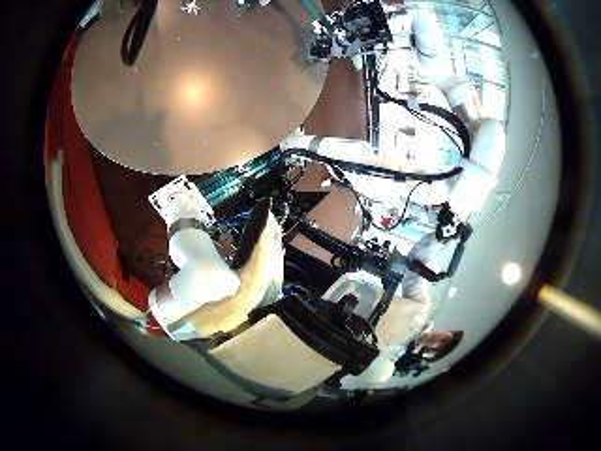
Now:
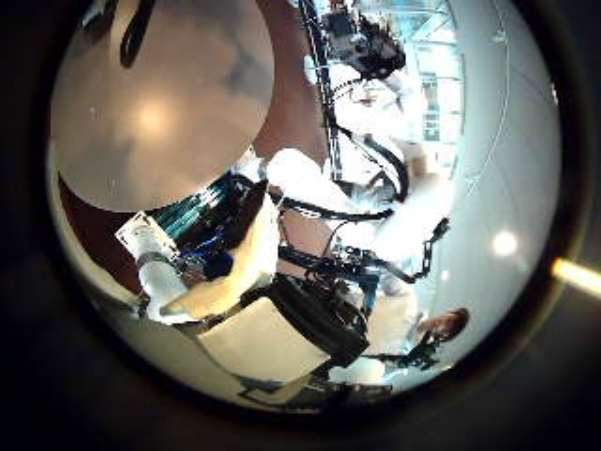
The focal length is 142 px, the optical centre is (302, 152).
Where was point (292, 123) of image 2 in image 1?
[334, 107]
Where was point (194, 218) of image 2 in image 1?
[237, 188]
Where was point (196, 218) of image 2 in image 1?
[239, 188]
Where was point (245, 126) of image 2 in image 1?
[299, 101]
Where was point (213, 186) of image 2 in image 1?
[259, 159]
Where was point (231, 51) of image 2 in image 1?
[290, 25]
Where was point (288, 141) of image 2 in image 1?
[328, 125]
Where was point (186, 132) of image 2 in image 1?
[243, 99]
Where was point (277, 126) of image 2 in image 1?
[319, 109]
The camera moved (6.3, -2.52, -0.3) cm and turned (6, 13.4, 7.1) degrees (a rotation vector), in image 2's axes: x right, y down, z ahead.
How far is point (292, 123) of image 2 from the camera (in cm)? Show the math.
Same point in image 1: (334, 107)
Lens distortion: small
Without the rotation = (334, 107) rotated by (-6, -13.4, -7.1) degrees = (295, 122)
Shift in x = 295 - 292 = 3 px, too small to triangulate
Estimated depth: about 205.3 cm
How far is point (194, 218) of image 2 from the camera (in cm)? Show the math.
Same point in image 1: (237, 188)
Lens distortion: too large to triangulate
Estimated depth: about 36.5 cm
